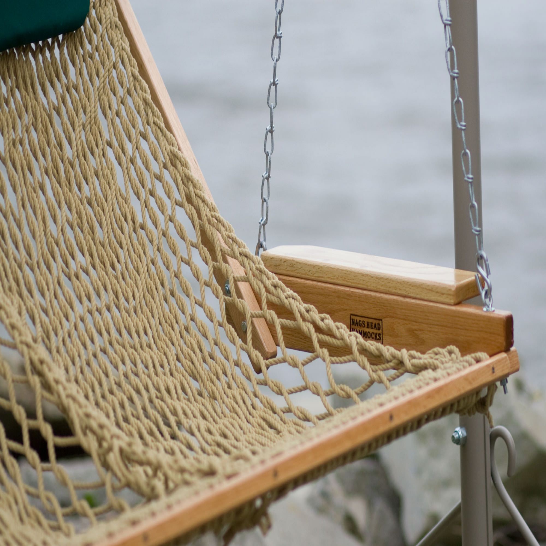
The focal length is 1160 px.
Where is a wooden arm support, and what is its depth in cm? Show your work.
Pixel: (388, 300)
Opposite edges: (266, 266), (512, 331)
Span in the image = √((512 − 266)² + (331 − 266)²) = 254 px
True span ≈ 43.7 cm
Depth = focal length × true span / span in the image = 1160 × 43.7 / 254 = 199.6 cm
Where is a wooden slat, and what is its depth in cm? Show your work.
Pixel: (399, 319)
Opposite edges: (270, 304), (512, 334)
Span in the image = √((512 − 270)² + (334 − 304)²) = 244 px
True span ≈ 41.3 cm
Depth = focal length × true span / span in the image = 1160 × 41.3 / 244 = 196.3 cm
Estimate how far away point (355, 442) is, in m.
1.552
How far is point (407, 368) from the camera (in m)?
1.822
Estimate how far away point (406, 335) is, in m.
1.964
